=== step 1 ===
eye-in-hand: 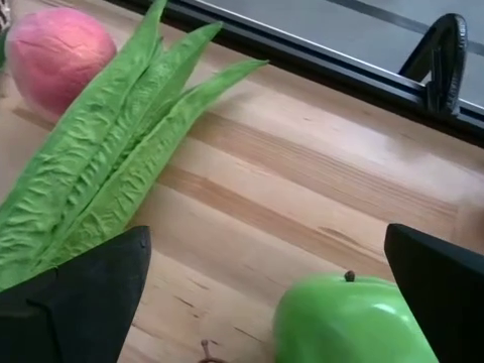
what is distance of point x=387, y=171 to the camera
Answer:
254 mm.
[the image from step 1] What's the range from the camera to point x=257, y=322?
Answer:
204 mm.
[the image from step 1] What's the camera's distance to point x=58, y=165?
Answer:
179 mm.
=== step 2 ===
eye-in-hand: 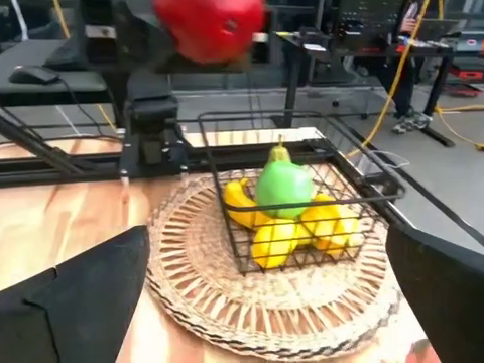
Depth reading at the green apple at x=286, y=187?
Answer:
444 mm.
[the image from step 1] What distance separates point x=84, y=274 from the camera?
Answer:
70 mm.
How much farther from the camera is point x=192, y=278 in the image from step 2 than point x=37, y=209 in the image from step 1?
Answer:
242 mm.
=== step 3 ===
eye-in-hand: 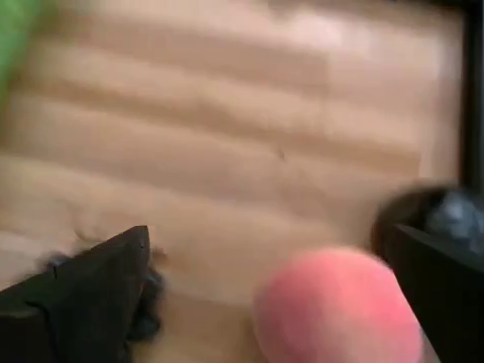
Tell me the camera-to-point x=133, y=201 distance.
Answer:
208 mm.
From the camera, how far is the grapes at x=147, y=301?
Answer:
194 mm.
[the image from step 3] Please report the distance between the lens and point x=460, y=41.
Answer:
247 mm.
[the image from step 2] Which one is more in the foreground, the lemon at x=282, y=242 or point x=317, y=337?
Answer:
Point x=317, y=337.
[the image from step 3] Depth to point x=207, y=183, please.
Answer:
214 mm.
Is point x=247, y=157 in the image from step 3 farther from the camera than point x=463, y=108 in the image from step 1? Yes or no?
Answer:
No.
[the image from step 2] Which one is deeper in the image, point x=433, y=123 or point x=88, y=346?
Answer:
Point x=433, y=123.
